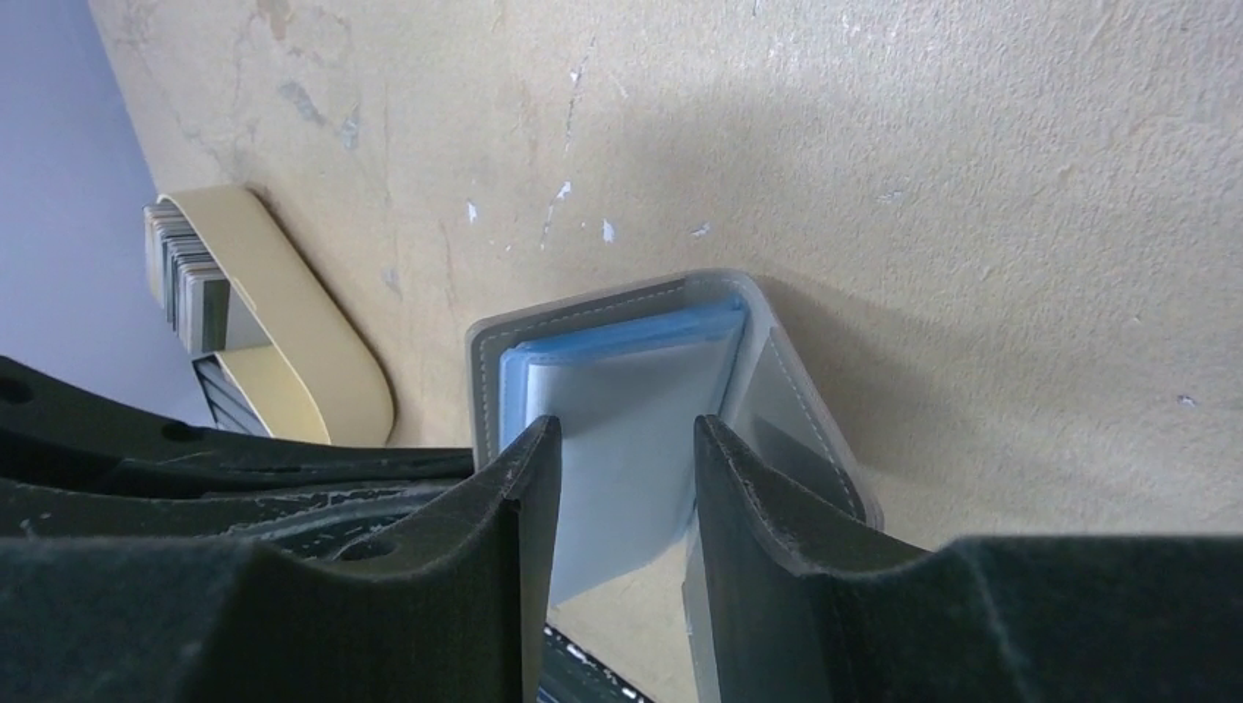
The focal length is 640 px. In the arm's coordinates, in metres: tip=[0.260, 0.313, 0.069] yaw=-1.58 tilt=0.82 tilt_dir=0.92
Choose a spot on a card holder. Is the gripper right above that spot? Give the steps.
Card holder: at (774, 410)
Going straight down, the gripper lands at: (639, 419)
Gap right in the picture ≈ 0.026 m
Gap up in the picture ≈ 0.004 m
Picture right, in the arm's axes = (cos(yaw), sin(yaw)) = (cos(-1.58), sin(-1.58)) = (-0.009, -1.000)
Picture up, in the arm's axes = (-sin(yaw), cos(yaw)) = (1.000, -0.009)
Move = gap right × picture right + gap up × picture up = 0.026 × (-0.009, -1.000) + 0.004 × (1.000, -0.009) = (0.004, -0.026) m
Target = tip + move = (0.260, 0.313) + (0.004, -0.026) = (0.264, 0.287) m
Distance to move = √(0.004² + (-0.026)²) = 0.026 m
Lined up (within 0.02 m)? 0.026 ≥ 0.02, so no
